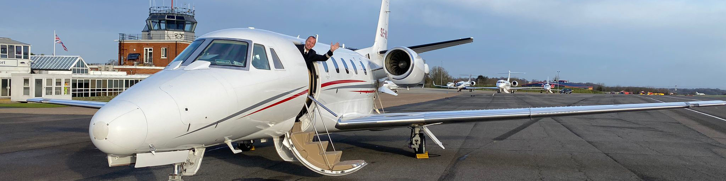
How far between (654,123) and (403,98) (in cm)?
2791

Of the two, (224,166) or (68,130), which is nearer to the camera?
(224,166)

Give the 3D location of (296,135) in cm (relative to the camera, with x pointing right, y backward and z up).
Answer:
(-99, -759, -67)

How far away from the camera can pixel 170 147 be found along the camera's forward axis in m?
5.33

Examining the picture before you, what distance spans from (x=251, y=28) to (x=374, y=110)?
18.6 feet

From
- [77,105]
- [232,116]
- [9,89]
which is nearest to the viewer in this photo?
[232,116]

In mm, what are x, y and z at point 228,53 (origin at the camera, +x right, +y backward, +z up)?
(-1739, -6551, 474)

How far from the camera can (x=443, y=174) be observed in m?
8.25

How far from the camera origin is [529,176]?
26.8ft

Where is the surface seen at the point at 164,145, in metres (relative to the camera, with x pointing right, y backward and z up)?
(-2.04, -5.22, -0.57)

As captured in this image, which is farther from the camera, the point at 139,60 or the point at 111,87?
the point at 139,60

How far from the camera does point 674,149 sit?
11.6 m

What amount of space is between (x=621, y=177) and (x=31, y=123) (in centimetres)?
1725

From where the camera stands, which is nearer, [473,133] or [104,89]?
[473,133]

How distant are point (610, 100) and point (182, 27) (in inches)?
1493

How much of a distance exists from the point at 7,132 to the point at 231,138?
10865mm

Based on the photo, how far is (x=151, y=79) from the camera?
18.5 feet

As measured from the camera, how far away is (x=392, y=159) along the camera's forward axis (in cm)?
981

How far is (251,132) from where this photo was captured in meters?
6.79

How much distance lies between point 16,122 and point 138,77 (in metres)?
21.3

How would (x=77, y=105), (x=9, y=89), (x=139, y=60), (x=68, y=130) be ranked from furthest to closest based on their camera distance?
(x=139, y=60)
(x=9, y=89)
(x=68, y=130)
(x=77, y=105)

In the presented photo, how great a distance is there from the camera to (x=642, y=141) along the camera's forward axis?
522 inches

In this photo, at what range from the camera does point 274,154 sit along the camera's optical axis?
398 inches
